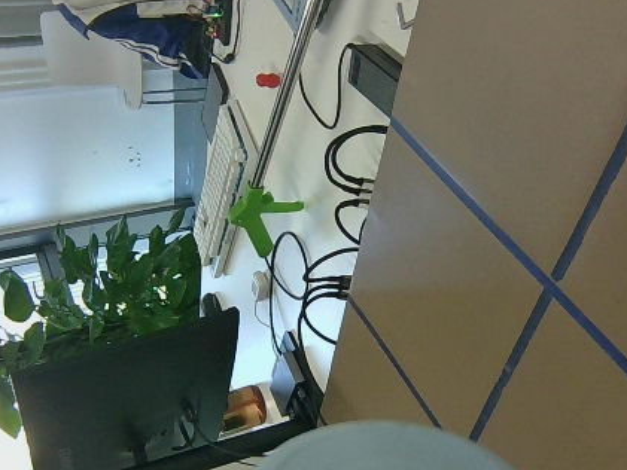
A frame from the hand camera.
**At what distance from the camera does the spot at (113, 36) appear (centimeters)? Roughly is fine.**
156

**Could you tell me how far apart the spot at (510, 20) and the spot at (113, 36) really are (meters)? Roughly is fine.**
1.24

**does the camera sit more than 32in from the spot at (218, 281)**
yes

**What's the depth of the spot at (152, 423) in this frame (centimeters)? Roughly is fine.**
108

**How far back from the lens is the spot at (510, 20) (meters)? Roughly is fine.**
0.50

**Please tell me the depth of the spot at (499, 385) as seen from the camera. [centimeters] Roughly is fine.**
59

